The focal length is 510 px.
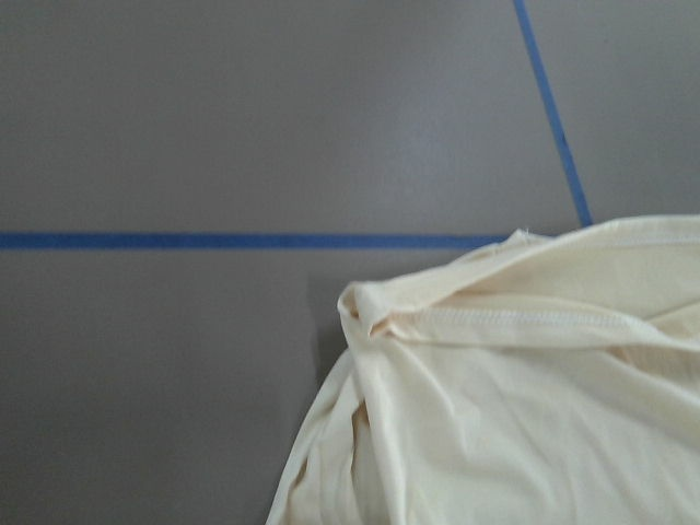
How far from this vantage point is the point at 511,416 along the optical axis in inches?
10.92

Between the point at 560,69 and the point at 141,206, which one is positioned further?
the point at 560,69

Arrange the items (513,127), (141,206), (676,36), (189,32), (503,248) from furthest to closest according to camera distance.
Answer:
(676,36), (513,127), (189,32), (503,248), (141,206)

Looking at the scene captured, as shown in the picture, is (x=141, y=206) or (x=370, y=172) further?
(x=370, y=172)

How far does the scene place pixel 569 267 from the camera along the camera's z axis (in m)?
0.321

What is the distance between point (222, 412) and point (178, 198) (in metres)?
0.121

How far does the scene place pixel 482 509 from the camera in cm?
25.7

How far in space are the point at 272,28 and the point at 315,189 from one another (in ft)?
0.414

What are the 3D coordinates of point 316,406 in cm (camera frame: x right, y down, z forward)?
(-1.7, 7.2, 25.9)

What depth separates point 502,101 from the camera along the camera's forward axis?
1.203ft

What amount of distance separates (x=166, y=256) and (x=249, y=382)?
8.1cm

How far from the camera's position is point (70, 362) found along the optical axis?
0.244 m

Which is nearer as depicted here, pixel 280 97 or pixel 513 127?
pixel 280 97

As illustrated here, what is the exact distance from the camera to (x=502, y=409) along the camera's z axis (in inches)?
10.93

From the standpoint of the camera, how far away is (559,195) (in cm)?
34.6

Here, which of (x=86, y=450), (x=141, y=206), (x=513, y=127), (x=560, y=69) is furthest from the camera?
(x=560, y=69)

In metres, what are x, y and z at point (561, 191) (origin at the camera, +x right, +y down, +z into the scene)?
(0.144, -0.050, 0.347)

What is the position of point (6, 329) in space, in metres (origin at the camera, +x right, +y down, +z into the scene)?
(-0.165, 0.031, 0.243)

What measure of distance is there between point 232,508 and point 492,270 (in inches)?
7.27

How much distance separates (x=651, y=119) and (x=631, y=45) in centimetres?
7.6

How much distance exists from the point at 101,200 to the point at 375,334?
0.166 m

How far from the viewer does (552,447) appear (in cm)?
27.6

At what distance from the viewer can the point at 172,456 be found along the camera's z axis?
0.238m
